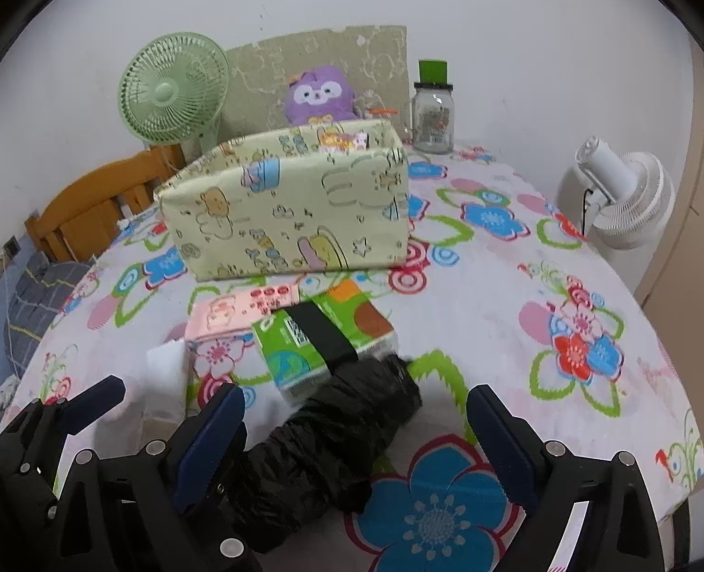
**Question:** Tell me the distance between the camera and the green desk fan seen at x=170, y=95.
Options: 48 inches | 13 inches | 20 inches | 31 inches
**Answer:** 13 inches

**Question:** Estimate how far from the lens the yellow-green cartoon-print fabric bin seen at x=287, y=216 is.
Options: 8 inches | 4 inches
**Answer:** 8 inches

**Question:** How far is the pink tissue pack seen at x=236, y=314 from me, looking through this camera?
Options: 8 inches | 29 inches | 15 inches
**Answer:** 8 inches

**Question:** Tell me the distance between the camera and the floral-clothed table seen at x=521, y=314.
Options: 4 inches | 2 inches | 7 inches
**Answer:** 7 inches

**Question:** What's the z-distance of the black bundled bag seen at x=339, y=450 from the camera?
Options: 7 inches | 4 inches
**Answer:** 4 inches

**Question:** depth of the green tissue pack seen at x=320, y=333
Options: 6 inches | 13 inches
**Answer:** 6 inches

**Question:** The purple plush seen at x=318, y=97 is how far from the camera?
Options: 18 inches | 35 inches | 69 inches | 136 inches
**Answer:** 18 inches

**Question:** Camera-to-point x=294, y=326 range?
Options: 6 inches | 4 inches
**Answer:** 6 inches

